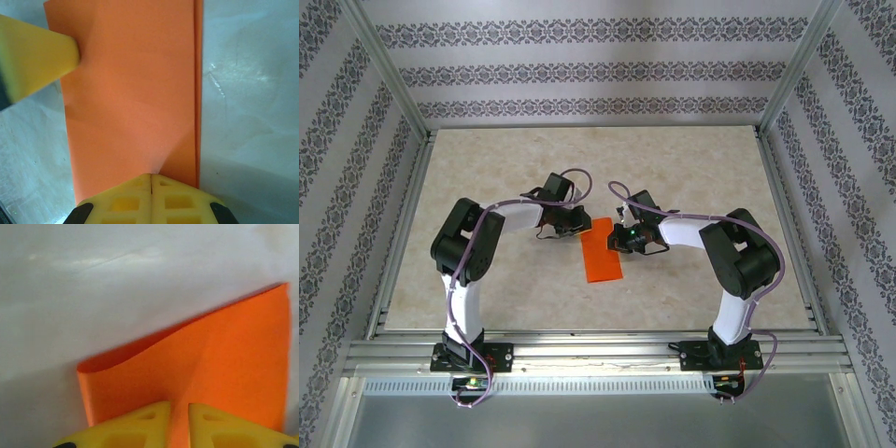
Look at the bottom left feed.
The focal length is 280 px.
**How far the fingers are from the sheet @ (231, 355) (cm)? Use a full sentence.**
The distance from the fingertips to the sheet @ (231, 355) is 3.1 centimetres.

